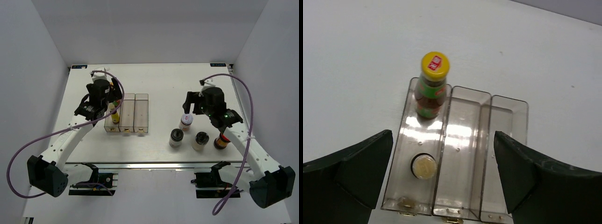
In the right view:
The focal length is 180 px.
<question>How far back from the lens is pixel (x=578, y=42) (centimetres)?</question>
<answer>Approximately 50.3 cm.</answer>
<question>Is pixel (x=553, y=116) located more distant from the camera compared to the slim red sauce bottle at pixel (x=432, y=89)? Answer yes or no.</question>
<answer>Yes.</answer>
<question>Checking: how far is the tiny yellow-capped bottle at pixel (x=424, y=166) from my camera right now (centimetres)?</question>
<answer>Approximately 21.3 cm.</answer>
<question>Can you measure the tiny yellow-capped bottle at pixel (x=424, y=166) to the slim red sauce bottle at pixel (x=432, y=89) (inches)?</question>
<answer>Approximately 3.8 in.</answer>
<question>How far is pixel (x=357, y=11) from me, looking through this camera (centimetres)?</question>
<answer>Approximately 41.3 cm.</answer>
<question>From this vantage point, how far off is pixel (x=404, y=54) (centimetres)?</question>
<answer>Approximately 40.9 cm.</answer>
